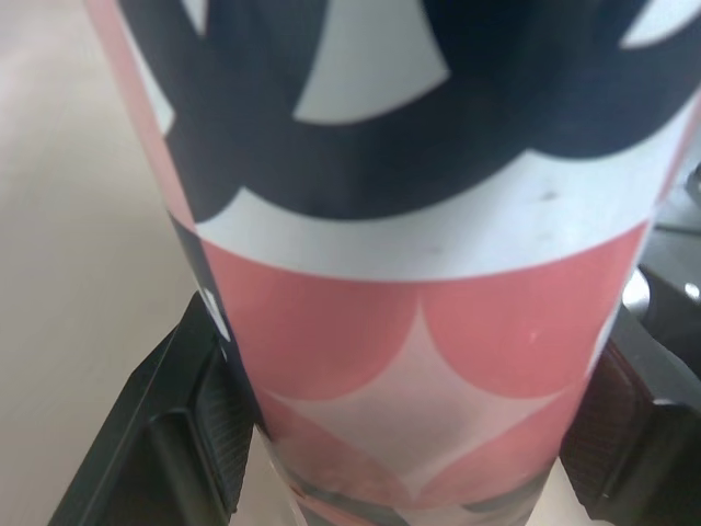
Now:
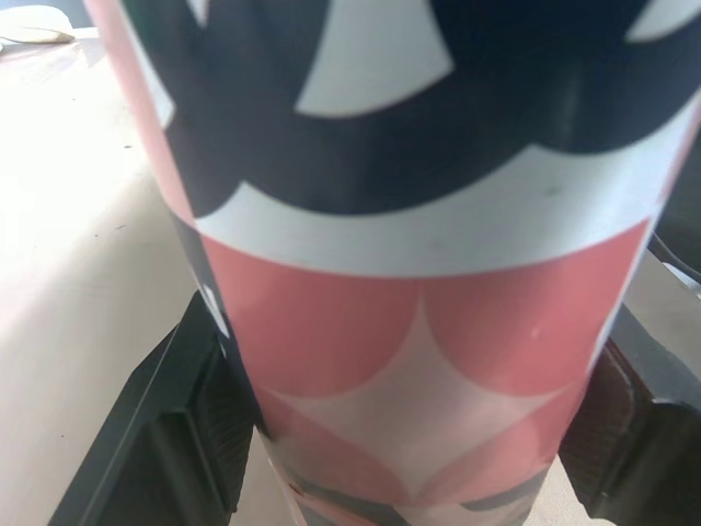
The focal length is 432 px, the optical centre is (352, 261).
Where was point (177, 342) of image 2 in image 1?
on the gripper
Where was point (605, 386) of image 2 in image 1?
on the gripper
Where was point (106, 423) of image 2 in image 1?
on the gripper
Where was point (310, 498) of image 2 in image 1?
on the gripper
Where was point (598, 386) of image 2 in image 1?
on the gripper
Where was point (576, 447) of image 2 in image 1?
on the gripper
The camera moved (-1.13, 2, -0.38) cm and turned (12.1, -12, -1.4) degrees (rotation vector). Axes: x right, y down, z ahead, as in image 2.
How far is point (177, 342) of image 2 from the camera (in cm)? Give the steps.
Same point in image 1: it moves with the camera, so can't triangulate
Depth ≈ 6.5 cm
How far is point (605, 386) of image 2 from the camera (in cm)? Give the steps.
Same point in image 1: it moves with the camera, so can't triangulate
Depth ≈ 6.0 cm
